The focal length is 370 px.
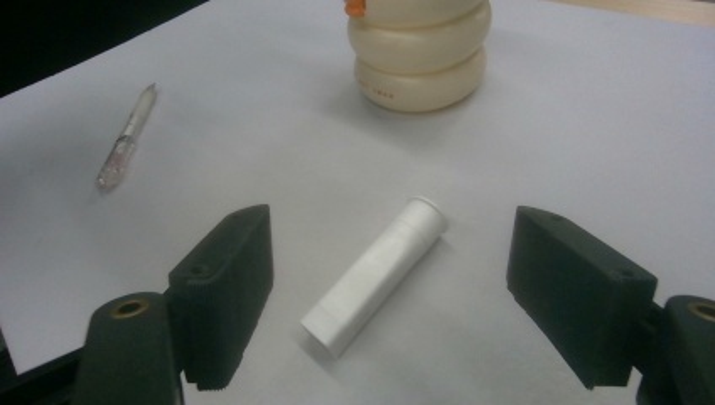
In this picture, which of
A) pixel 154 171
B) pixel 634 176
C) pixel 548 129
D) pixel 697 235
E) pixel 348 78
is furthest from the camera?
pixel 348 78

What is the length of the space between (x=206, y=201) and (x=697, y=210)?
0.290 m

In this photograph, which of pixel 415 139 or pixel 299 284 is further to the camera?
pixel 415 139

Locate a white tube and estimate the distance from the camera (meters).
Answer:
(376, 272), 0.173 meters

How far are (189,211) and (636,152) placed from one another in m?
0.290

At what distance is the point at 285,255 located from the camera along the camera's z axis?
0.213 metres

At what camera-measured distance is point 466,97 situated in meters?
0.284

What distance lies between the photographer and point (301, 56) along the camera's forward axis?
1.195 feet

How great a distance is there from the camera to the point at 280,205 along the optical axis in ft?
0.787

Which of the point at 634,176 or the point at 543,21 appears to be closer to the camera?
the point at 634,176

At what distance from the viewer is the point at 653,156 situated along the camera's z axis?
22.1cm

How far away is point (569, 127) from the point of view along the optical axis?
247 mm

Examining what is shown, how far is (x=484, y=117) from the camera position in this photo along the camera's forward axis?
266 mm

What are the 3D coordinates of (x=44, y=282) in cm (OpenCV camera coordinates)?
(-19.5, 4.9, 22.7)

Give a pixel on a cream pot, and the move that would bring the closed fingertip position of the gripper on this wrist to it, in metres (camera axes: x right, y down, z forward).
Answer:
[420,51], offset (0.033, -0.106, 0.123)

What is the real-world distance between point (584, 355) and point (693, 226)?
17.3 centimetres

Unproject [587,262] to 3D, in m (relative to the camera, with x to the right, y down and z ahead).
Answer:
(0.045, 0.011, 0.071)

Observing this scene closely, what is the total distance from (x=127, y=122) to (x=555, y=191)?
1.120ft

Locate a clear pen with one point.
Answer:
(127, 137)

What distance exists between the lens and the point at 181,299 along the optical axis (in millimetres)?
66
